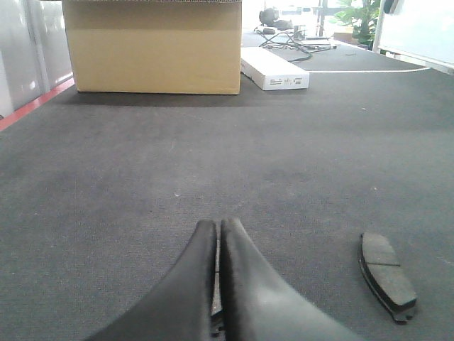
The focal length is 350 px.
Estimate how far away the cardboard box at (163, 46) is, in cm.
91.9
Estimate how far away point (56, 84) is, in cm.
107.0
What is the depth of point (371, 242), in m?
0.370
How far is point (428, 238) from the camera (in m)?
0.396
